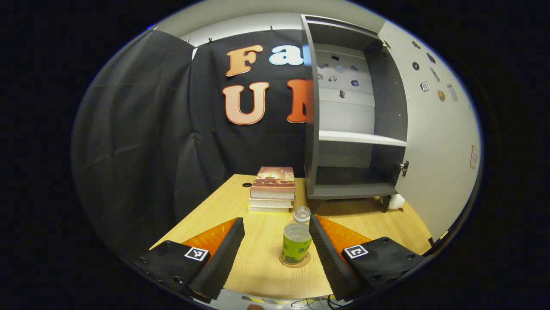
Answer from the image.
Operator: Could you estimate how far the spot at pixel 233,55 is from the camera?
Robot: Looks like 75 centimetres.
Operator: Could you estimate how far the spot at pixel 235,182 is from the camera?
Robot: Looks like 81 centimetres.
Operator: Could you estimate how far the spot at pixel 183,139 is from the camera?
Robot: Looks like 80 centimetres.
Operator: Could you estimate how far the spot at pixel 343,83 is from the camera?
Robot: Looks like 57 centimetres.
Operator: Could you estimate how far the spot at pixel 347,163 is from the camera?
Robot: Looks like 64 centimetres.
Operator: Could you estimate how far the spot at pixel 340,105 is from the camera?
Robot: Looks like 60 centimetres.
